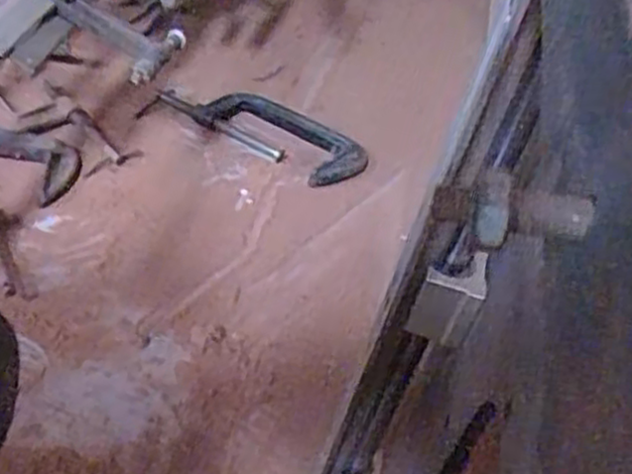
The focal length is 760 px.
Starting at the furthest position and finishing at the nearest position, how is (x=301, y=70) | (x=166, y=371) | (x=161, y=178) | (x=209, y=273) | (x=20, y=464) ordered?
1. (x=301, y=70)
2. (x=161, y=178)
3. (x=209, y=273)
4. (x=166, y=371)
5. (x=20, y=464)

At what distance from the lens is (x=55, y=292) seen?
78.5 centimetres

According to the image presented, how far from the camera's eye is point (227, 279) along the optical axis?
0.835 metres

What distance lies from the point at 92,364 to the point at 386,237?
0.369m

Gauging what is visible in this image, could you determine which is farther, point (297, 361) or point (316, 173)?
point (316, 173)

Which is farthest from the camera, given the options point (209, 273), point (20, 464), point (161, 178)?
point (161, 178)

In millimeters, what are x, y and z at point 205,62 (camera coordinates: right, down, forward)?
(-180, -283, 1223)

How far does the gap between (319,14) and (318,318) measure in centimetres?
63.4

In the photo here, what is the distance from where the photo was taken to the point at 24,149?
3.008ft

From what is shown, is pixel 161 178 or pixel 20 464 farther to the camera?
pixel 161 178

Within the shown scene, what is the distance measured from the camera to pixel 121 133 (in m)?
1.025

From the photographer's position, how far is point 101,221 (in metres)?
0.875

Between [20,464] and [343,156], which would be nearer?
[20,464]

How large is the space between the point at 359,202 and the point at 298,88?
1.005 ft

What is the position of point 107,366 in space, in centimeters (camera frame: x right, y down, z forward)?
(-20.4, 12.7, 73.1)

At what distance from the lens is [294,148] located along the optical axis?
1.024 metres

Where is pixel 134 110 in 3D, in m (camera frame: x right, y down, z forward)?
(-0.253, -0.176, 1.038)

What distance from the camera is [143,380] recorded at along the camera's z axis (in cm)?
72.8

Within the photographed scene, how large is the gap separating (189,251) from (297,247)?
0.407 feet

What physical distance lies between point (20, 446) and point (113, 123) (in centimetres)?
51.5

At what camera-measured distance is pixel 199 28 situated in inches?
47.74

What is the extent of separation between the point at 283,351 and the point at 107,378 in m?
0.177

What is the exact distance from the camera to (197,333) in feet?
2.541
